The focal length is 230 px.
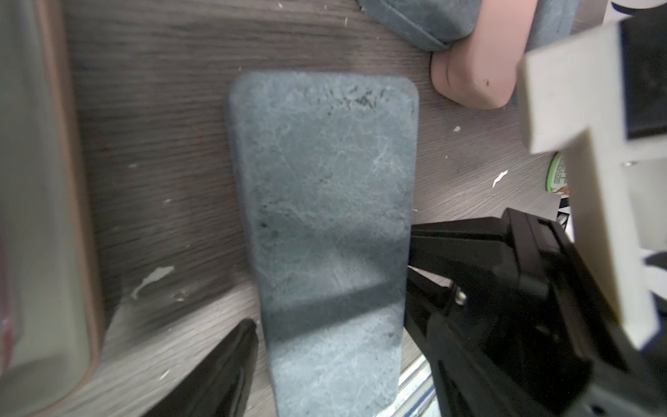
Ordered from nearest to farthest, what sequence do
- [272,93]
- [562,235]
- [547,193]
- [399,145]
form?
[272,93] → [399,145] → [562,235] → [547,193]

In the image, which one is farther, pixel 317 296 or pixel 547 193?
pixel 547 193

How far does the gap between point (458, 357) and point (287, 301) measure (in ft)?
0.192

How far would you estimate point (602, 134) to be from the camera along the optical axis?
0.211 feet

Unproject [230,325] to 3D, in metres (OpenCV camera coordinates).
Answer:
(-0.053, 0.057, 0.114)

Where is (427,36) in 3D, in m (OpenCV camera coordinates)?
(0.048, -0.084, 0.127)

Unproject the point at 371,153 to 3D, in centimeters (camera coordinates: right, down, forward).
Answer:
(1.1, -1.5, 8.1)

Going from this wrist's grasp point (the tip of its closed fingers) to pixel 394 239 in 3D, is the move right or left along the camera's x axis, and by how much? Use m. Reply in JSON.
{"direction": "right", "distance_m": 0.022}

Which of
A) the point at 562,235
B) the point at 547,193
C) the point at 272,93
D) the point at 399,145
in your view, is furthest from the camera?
the point at 547,193

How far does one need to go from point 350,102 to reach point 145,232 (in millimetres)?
86

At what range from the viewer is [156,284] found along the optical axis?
9.2 centimetres

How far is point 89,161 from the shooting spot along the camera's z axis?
0.242 ft

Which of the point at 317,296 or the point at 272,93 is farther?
the point at 317,296

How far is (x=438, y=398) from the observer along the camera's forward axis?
0.087m

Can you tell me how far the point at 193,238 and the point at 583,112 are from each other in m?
0.138

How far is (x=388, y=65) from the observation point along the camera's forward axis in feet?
0.441

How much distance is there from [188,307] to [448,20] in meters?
0.175

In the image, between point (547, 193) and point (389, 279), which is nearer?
point (389, 279)

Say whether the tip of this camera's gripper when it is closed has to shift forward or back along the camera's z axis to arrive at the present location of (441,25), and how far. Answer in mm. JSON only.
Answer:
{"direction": "forward", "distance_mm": 24}

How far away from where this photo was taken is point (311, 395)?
9.9 centimetres

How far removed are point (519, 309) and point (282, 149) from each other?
94 millimetres

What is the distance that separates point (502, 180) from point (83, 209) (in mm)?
327

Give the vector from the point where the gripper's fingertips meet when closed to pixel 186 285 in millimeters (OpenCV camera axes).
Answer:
(-65, -17, 3)

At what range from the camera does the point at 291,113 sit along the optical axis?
0.067 meters

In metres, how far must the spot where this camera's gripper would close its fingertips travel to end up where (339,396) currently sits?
0.033

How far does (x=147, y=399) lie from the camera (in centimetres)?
10.0

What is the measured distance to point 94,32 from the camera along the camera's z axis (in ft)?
0.224
